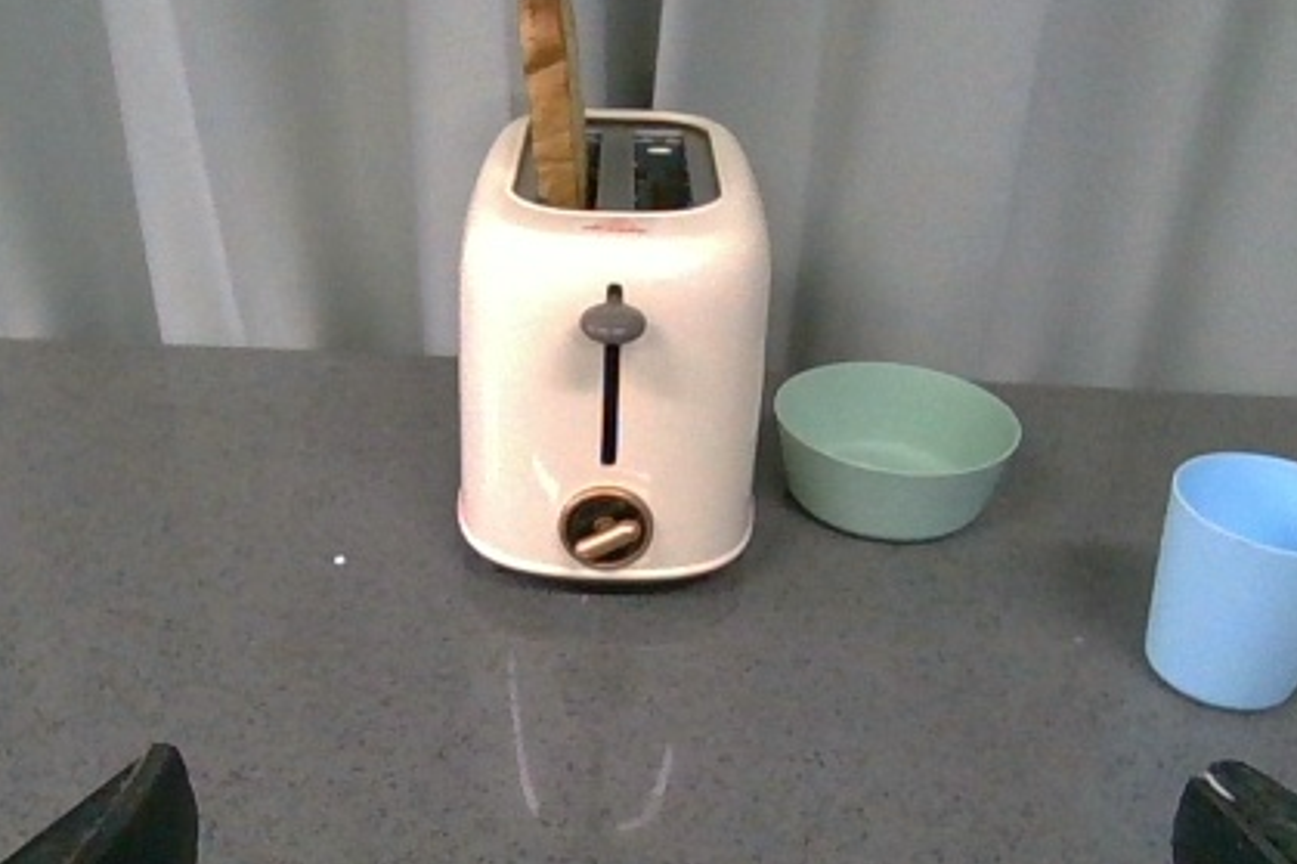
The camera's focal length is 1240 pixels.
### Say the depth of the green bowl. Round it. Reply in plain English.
0.66 metres, roughly.

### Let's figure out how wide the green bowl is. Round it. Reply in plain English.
Best guess: 0.11 metres.

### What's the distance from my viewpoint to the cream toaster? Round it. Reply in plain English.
It's about 0.48 metres away.

